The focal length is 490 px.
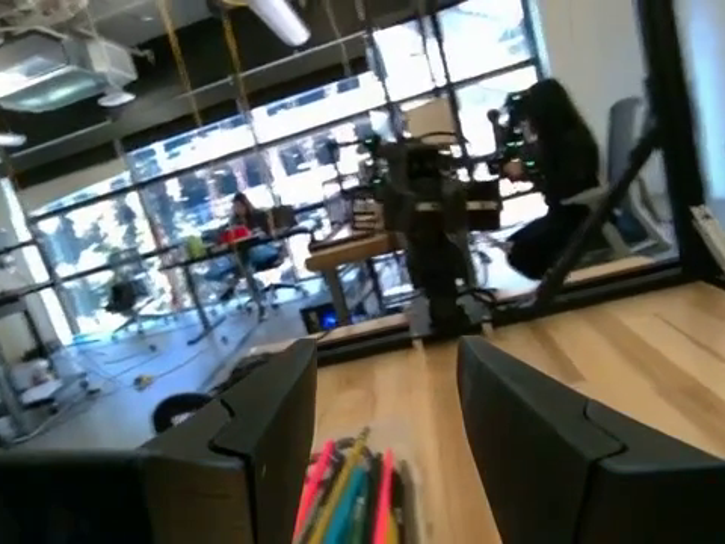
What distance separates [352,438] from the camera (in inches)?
20.20

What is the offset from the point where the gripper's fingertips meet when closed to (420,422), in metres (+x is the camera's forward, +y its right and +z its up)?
(0.422, 0.057, -0.143)

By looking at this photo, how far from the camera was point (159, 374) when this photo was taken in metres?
3.481

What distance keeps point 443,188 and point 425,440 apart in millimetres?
295

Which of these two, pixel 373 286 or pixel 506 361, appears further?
pixel 373 286

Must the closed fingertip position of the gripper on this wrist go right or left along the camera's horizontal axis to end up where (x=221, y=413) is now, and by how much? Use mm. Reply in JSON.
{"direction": "left", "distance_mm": 26}

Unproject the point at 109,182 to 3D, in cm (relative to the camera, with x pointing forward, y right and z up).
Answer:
(463.4, -245.5, 87.1)

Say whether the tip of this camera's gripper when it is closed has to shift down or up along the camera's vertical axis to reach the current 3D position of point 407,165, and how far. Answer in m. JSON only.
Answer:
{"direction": "up", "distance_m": 0.154}

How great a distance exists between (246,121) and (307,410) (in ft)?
15.631

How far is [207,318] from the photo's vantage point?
4.324m

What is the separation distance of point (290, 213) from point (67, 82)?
93.47 inches

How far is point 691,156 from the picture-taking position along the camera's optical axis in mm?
693

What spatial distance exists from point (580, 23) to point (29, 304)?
191.54 inches

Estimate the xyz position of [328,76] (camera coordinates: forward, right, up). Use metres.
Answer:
(4.445, -0.314, 1.779)

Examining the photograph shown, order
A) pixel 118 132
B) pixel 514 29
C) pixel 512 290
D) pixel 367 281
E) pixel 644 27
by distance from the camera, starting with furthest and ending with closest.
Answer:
pixel 118 132 → pixel 514 29 → pixel 367 281 → pixel 512 290 → pixel 644 27

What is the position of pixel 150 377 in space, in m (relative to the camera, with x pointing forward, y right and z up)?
(3.485, -1.547, -0.764)

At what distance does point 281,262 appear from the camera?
13.486ft

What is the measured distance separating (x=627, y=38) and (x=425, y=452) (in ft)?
13.486

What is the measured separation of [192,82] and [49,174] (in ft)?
5.546

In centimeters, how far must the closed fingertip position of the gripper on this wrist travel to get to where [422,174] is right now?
54.6

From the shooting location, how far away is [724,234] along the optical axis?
0.685m

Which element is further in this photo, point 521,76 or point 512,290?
point 521,76

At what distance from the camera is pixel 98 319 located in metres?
4.572

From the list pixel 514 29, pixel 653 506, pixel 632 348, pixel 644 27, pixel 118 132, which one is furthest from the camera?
pixel 118 132

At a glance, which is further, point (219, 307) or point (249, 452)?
point (219, 307)

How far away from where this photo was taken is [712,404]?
438mm

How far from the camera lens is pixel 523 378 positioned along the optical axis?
0.083m
